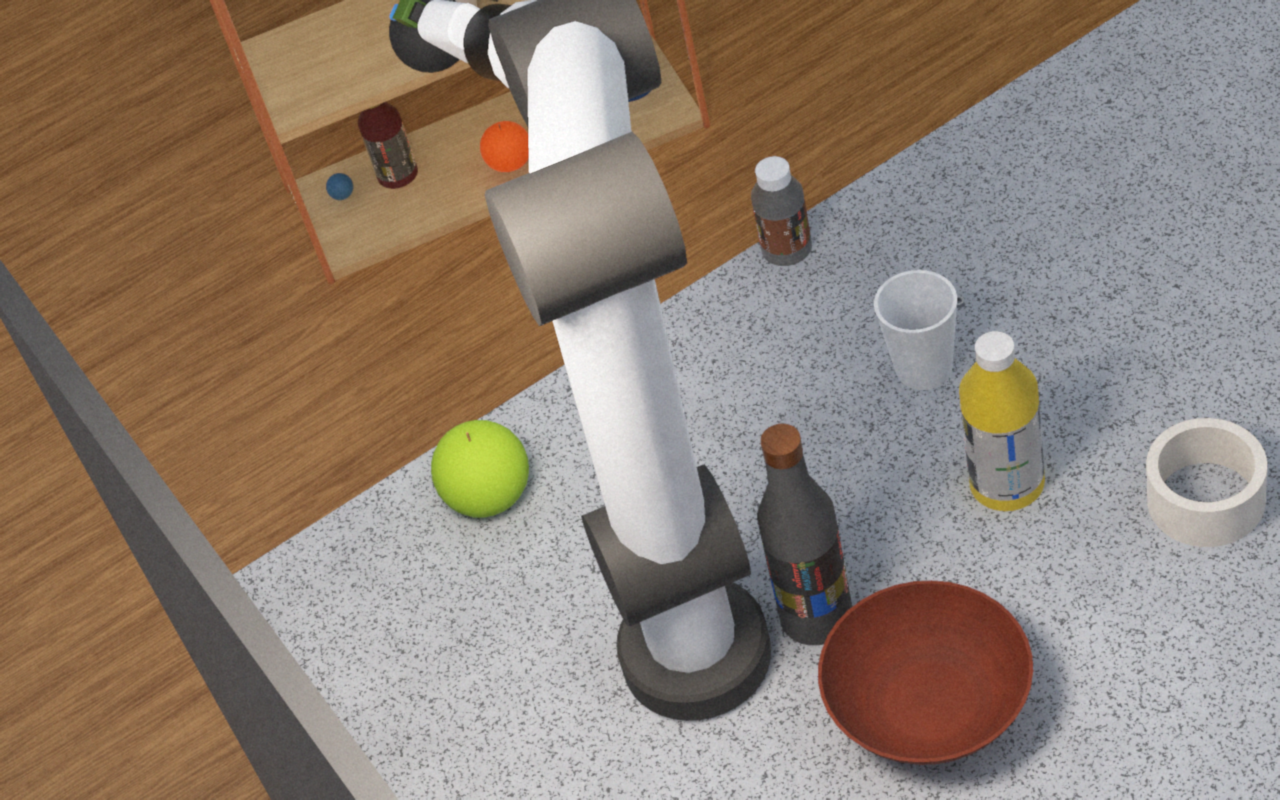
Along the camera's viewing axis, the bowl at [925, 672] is 194 centimetres out.
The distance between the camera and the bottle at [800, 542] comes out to 187 centimetres.
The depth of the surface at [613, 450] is 171 centimetres.
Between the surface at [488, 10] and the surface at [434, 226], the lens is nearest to the surface at [488, 10].
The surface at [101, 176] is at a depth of 374 centimetres.
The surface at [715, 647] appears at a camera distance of 193 centimetres.
